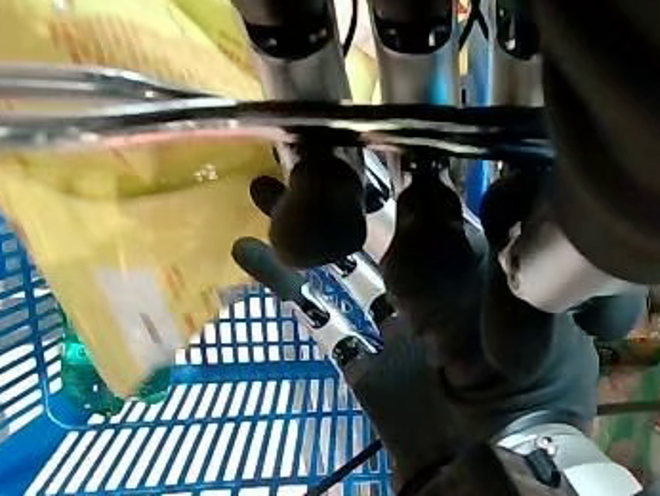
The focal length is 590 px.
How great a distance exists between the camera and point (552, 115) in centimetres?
7.2

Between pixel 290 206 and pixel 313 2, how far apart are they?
0.041 m

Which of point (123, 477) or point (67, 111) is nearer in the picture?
point (67, 111)

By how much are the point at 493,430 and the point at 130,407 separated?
0.333 m

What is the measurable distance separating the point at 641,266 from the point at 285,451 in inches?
13.88

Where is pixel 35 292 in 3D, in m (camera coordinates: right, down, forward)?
(-0.183, 0.031, 0.415)

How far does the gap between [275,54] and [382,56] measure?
0.020 meters

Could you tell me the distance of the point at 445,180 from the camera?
144mm

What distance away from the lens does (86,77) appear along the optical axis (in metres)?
0.163

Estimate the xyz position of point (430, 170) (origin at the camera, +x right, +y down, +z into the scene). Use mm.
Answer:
(24, -18, 141)

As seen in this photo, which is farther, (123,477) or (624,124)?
(123,477)

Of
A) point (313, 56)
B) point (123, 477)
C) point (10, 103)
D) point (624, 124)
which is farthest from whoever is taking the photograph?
point (123, 477)

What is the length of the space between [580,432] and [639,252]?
0.142 meters

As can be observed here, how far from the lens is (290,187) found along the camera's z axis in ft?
0.428

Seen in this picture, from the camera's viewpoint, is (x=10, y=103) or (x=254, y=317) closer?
(x=10, y=103)

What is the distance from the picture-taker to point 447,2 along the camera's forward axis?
0.345ft

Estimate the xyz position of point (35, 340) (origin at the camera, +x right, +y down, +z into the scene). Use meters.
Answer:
(-0.183, 0.061, 0.409)

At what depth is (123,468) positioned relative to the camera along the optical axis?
0.381 metres

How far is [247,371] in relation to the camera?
48.7cm

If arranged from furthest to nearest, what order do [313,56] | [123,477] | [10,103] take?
1. [123,477]
2. [10,103]
3. [313,56]

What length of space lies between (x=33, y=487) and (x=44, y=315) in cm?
11.7

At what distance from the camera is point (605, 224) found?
0.071 metres

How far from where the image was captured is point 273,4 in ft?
0.321
